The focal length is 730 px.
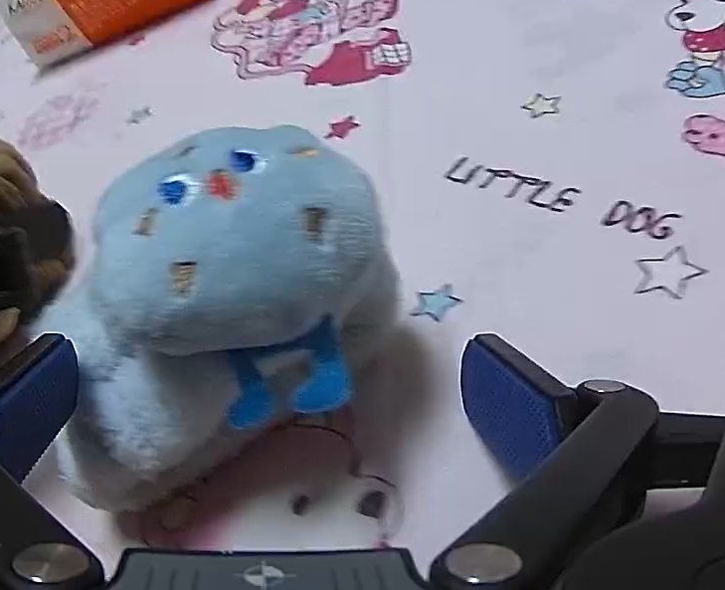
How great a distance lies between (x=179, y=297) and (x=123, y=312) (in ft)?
0.03

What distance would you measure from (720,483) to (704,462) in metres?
0.02

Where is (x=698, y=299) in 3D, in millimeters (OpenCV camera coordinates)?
(68, 3, 139)

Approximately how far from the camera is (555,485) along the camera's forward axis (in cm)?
7.6

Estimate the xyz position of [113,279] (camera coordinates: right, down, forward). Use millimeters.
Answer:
(-39, -2, 113)

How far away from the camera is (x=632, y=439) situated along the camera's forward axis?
0.281ft

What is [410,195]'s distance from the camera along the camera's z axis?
18.8 cm

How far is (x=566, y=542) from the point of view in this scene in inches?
2.68

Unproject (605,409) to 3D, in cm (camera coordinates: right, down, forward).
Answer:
(3.2, 1.6, 9.3)

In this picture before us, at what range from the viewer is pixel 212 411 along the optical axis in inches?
4.76

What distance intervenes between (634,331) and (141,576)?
11.1 cm

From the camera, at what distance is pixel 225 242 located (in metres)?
0.11

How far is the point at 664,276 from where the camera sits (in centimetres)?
14.6

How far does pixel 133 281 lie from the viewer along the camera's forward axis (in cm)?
11.1

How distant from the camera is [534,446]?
0.355 feet

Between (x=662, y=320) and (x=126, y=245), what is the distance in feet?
0.33

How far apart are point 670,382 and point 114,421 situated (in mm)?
99
